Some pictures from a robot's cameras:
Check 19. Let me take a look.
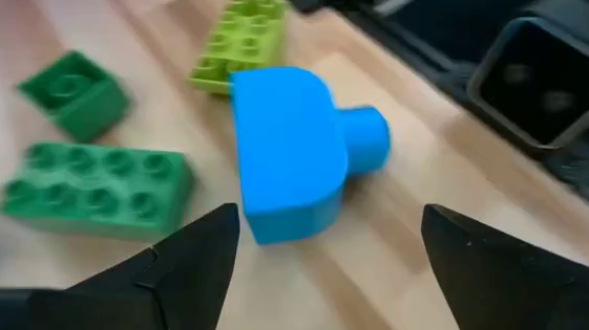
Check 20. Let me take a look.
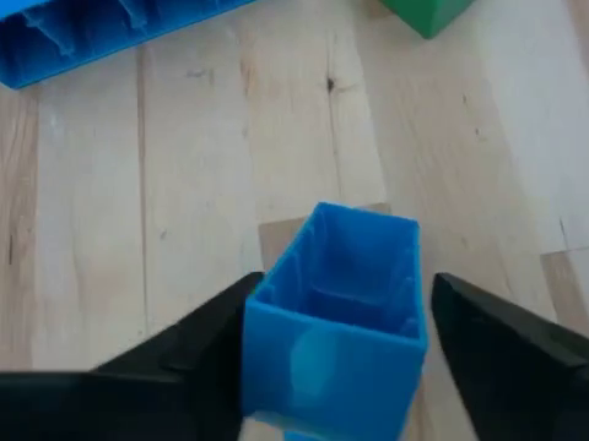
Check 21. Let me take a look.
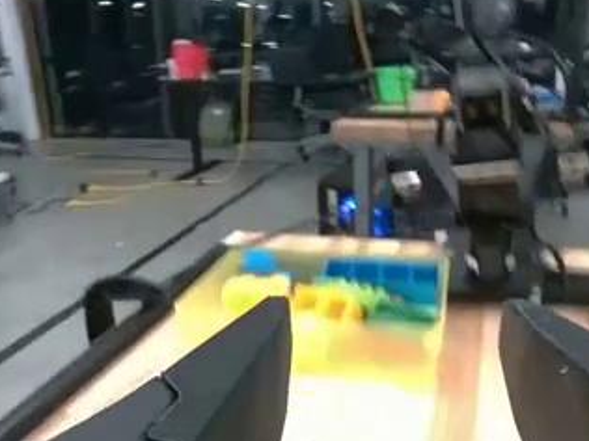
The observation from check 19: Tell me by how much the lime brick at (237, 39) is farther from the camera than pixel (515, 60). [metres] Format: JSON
{"value_m": 0.040}

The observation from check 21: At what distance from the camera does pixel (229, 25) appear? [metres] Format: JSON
{"value_m": 5.309}

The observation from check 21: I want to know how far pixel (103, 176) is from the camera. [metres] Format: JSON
{"value_m": 5.304}

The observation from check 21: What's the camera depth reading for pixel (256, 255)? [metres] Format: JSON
{"value_m": 0.704}

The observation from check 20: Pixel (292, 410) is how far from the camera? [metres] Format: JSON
{"value_m": 0.071}

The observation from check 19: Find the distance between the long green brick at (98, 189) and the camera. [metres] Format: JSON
{"value_m": 0.124}

